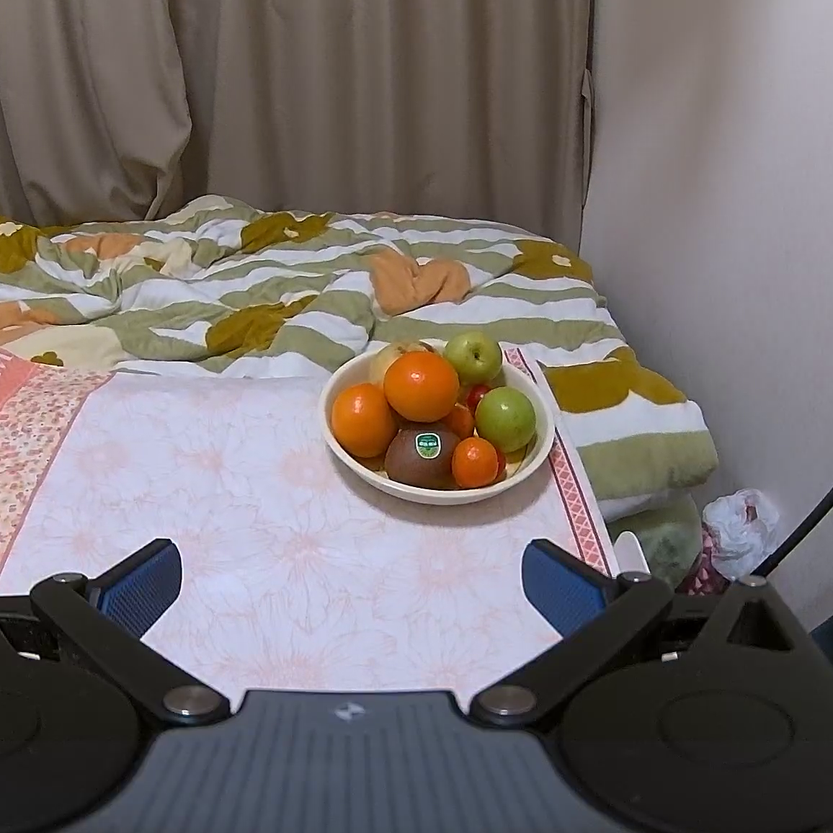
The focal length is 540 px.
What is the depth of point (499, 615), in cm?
33.7
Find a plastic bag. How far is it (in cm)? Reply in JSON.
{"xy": [741, 522], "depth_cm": 68.1}
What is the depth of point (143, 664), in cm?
6.5
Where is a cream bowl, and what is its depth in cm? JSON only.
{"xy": [514, 479], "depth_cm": 38.4}
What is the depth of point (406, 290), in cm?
101.5
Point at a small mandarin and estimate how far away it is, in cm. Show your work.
Location: (474, 461)
Edge pixels: (468, 437), (484, 486)
Span in the image = sqrt((484 - 468)^2 + (486 - 437)^2) = 52 px
Physical span: about 3.8 cm
Depth = focal length * physical span / span in the image = 540 * 3.8 / 52 = 39.5 cm
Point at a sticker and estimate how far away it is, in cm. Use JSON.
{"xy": [428, 442], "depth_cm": 39.8}
